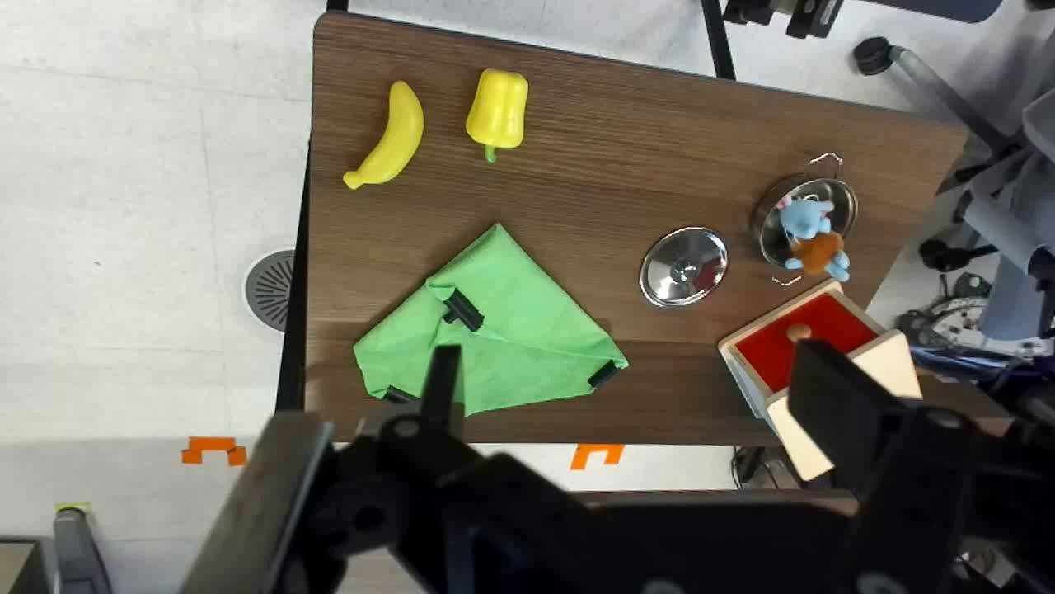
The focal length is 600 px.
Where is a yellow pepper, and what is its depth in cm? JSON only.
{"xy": [499, 109], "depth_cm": 48.8}
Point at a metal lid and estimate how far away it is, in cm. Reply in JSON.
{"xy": [684, 266], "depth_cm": 62.5}
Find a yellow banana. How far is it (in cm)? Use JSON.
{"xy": [396, 136], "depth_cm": 48.9}
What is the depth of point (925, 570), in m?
0.074
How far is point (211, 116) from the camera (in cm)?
112.5
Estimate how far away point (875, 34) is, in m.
1.279
